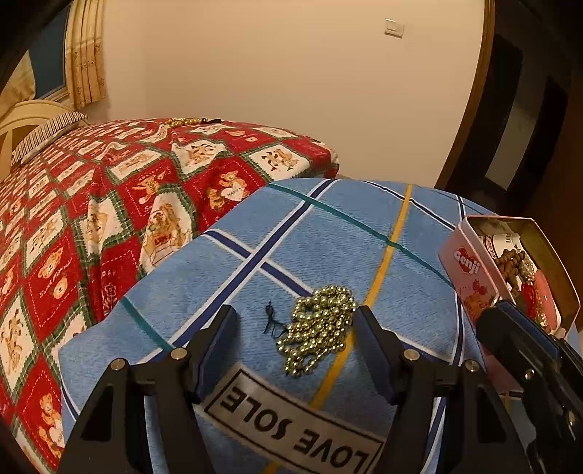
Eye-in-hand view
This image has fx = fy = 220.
Question: What is the true 3D distance from the spot at (300, 180) to the spot at (399, 348)?
Answer: approximately 172 mm

Question: Find the depth of the spot at (231, 417).
Answer: approximately 86 mm

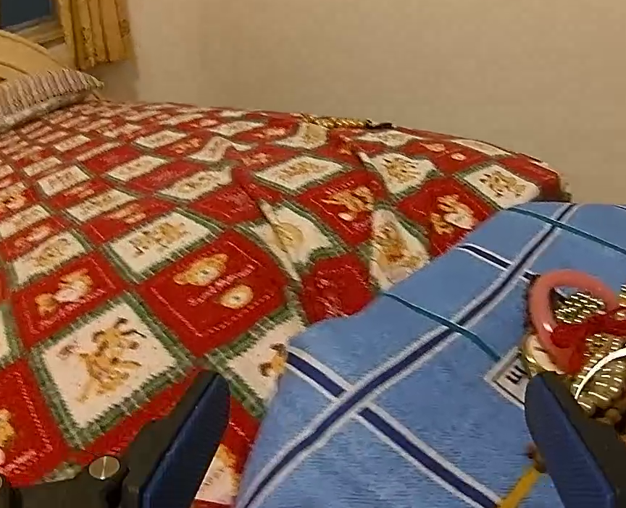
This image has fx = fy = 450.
Question: What is the true 3D distance from the spot at (277, 210) to the spot at (275, 294)?
Answer: approximately 112 mm

Question: Find the depth of the spot at (275, 294).
Answer: approximately 298 mm

